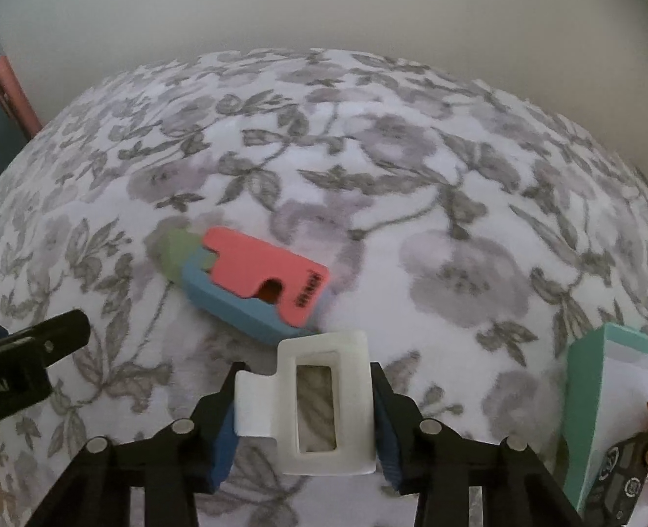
Q: camera distance: the spot at x=455, y=299 less than the spot at x=267, y=138? True or false?
A: True
Q: Judging from the image, how far is the spot at x=416, y=244 from the spot at x=271, y=232?
A: Looks like 8.0 centimetres.
Q: Which is farther out, the spot at x=128, y=188 or the spot at x=271, y=232?
A: The spot at x=128, y=188 is further away.
Q: what is distance of the spot at x=393, y=187 to the camera
A: Depth: 17.8 centimetres.
Q: Could you estimate how far the spot at x=416, y=244 is from the camera?
A: 15.7 centimetres from the camera.
Q: I'd like to know the distance between the spot at x=481, y=224 and the spot at x=267, y=138.
A: ~16.3 centimetres
Q: what is distance between the spot at x=393, y=187 and the spot at x=455, y=299
A: It comes to 7.8 centimetres.
